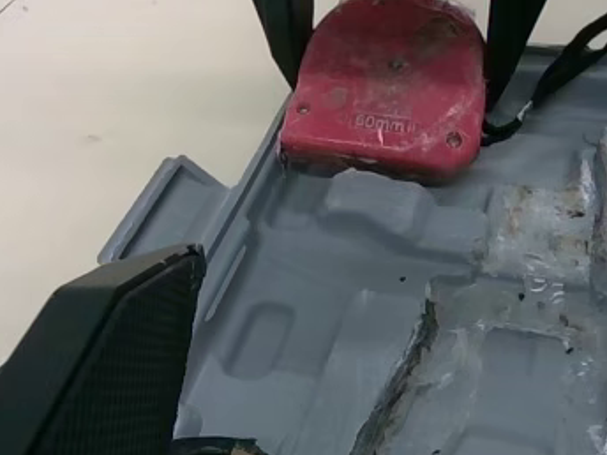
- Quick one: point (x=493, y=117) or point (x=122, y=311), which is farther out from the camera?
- Point (x=493, y=117).
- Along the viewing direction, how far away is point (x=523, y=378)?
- 16.4cm.
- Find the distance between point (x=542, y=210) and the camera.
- 19.8cm.
